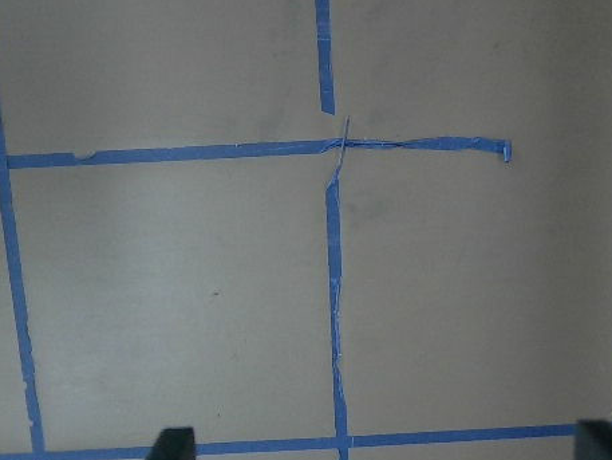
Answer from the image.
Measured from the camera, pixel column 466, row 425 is 0.509 metres away.
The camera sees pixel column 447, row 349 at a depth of 0.496 metres.
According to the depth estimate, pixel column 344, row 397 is 0.506 metres from the camera.
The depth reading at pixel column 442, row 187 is 0.470 metres.
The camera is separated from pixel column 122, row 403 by 0.512 metres.
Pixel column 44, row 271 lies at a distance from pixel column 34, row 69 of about 0.152 metres.
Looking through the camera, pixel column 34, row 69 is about 0.459 metres away.
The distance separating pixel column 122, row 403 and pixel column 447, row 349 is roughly 0.264 metres.
